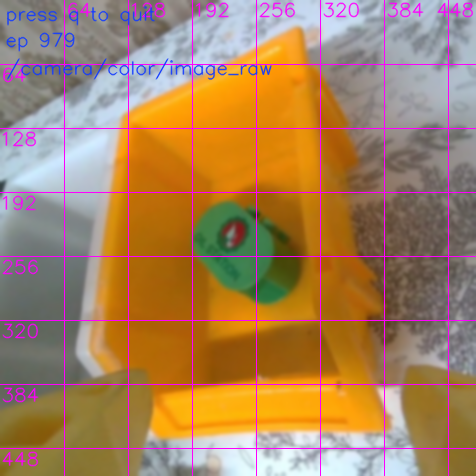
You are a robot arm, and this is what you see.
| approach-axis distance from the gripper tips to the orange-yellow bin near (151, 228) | 134 millimetres |
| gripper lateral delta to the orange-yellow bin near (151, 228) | Left: 70 millimetres |
